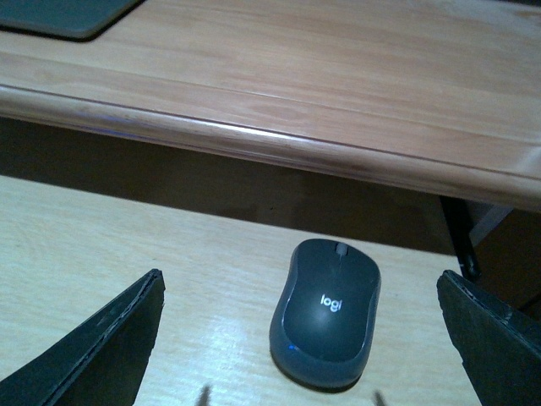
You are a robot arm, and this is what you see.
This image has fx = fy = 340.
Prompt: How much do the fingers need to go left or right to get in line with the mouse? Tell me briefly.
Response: Looks like 2.2 cm to the right.

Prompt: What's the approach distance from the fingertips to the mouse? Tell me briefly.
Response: About 4.9 cm, forward only.

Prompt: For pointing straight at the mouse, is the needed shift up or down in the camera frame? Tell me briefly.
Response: Go down.

